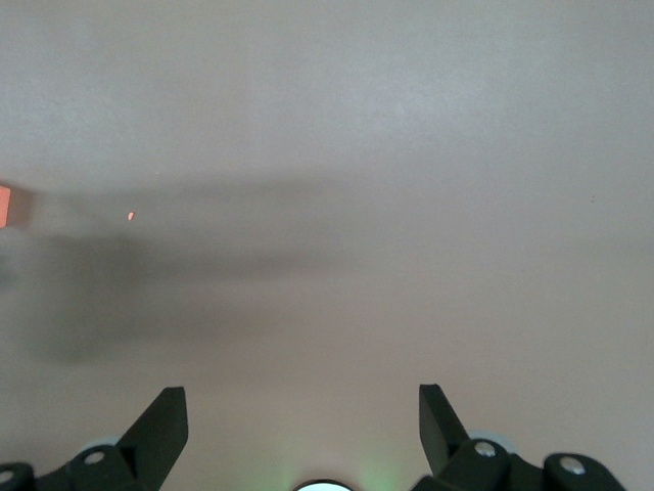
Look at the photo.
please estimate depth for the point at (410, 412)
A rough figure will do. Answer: 64cm.
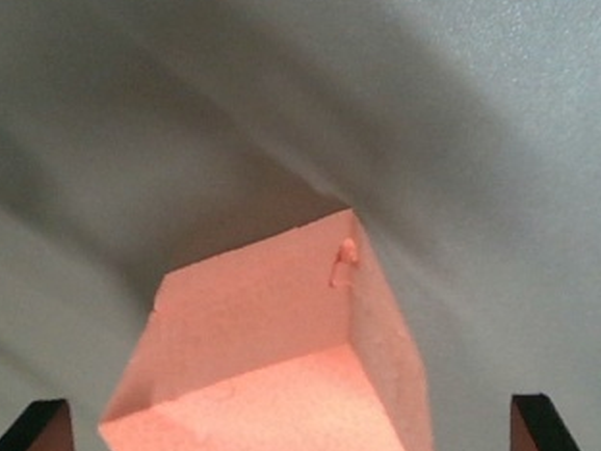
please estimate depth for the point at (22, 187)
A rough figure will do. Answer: 20cm.
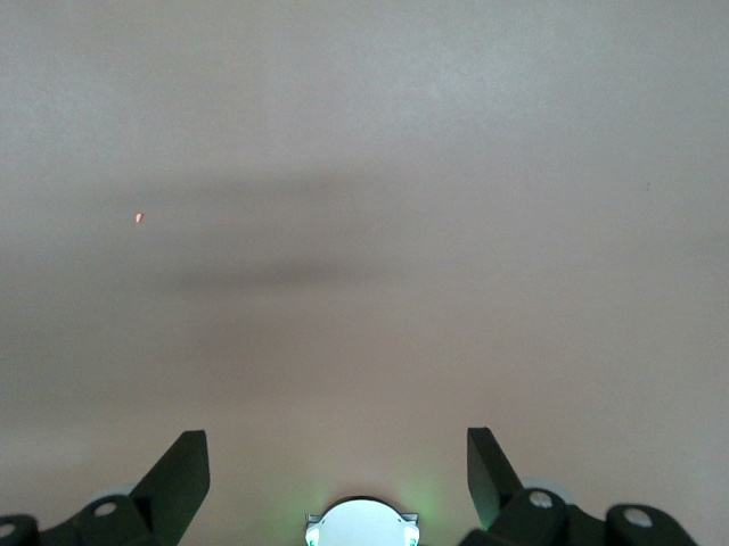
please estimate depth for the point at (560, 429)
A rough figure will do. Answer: 66cm.
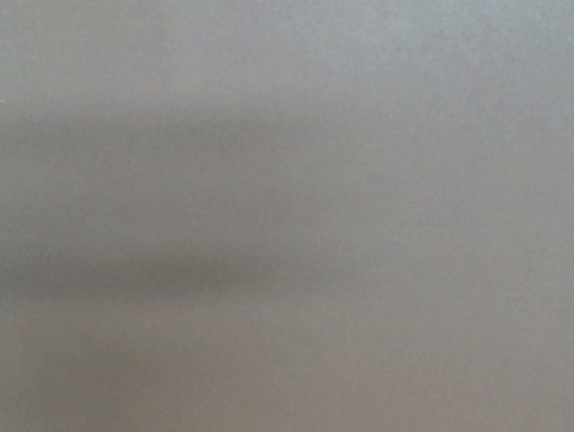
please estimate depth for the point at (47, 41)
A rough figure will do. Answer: 55cm.
